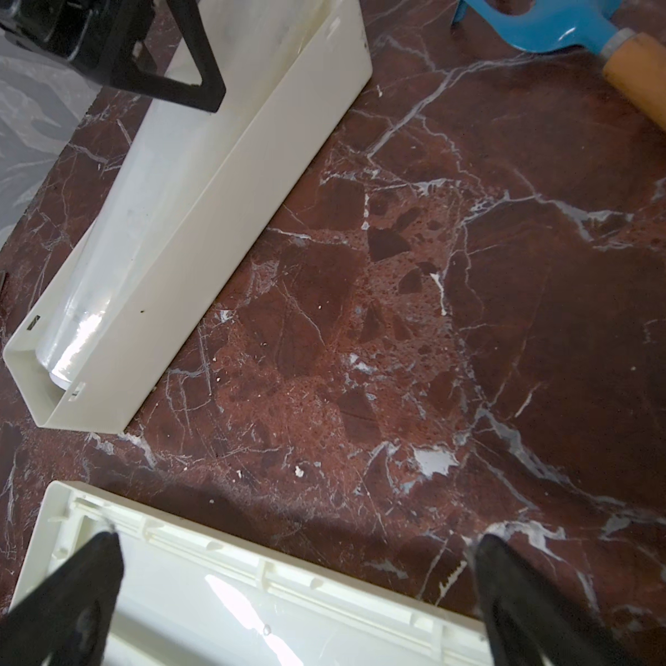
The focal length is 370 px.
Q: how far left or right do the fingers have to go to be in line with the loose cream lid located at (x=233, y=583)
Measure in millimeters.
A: 35 millimeters left
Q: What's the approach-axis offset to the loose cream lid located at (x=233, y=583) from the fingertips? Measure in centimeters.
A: Roughly 7.3 centimeters
